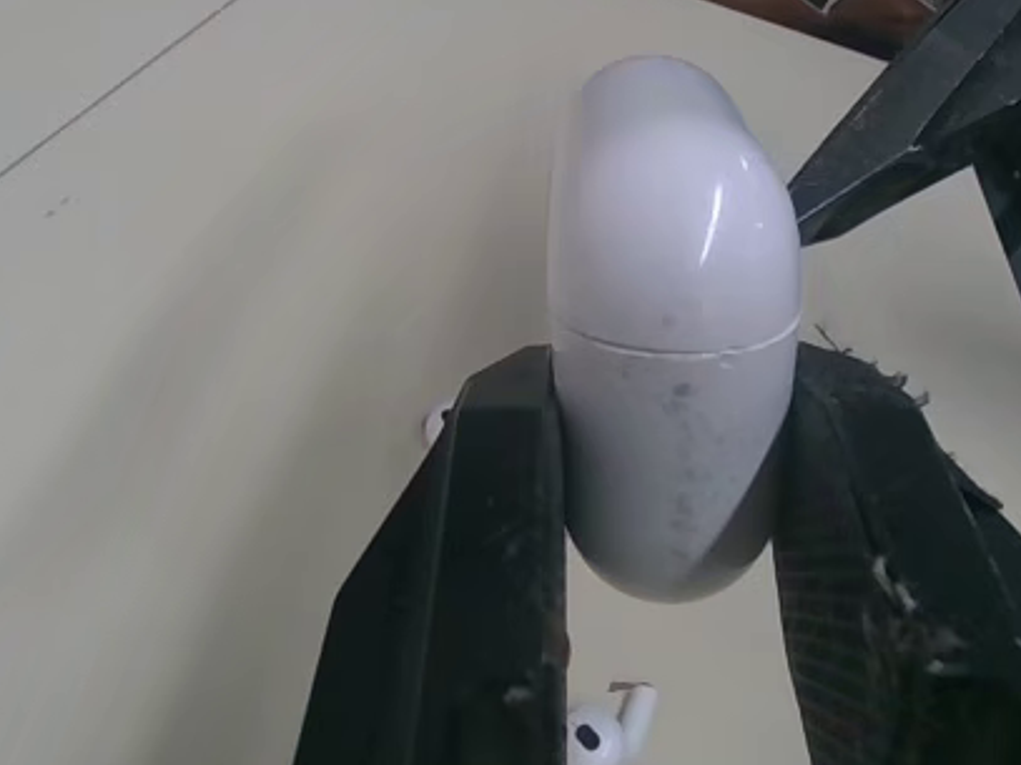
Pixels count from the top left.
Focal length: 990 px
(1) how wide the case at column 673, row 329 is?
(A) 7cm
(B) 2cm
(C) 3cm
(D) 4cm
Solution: (B) 2cm
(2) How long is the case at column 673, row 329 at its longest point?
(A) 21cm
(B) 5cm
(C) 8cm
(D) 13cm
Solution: (B) 5cm
